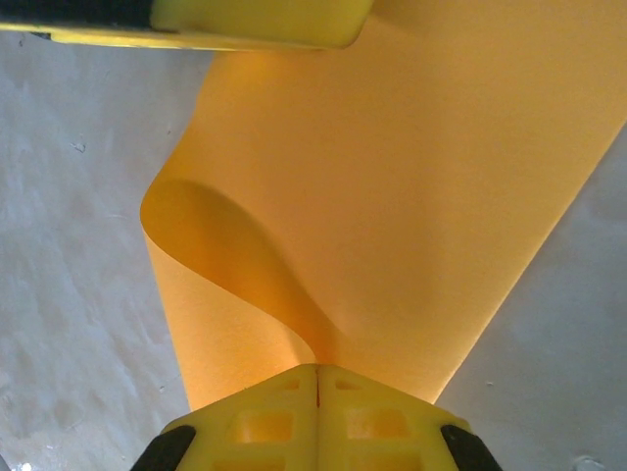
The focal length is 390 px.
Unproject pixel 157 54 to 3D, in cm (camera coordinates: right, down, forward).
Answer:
(-5.0, -5.9, 12.2)

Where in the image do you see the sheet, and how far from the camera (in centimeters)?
[393,197], 8.9 centimeters

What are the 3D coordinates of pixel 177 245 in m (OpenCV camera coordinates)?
(-0.041, 0.002, 0.116)

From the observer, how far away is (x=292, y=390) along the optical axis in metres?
0.077

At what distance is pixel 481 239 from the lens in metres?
0.081

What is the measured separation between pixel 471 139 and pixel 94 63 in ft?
0.434

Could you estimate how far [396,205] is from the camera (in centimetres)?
8.9

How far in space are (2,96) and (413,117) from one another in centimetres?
18.4

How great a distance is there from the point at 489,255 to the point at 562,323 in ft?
0.062

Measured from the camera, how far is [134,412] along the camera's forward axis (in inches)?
5.68

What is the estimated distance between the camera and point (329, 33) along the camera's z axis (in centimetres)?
6.3

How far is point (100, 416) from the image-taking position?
0.155m

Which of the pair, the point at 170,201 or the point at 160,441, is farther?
the point at 170,201

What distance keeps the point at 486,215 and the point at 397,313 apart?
0.030 meters

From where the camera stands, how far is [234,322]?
0.360 feet

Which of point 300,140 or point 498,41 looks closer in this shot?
point 498,41

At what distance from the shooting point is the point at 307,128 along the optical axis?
0.096m

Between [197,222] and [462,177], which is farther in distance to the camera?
[197,222]
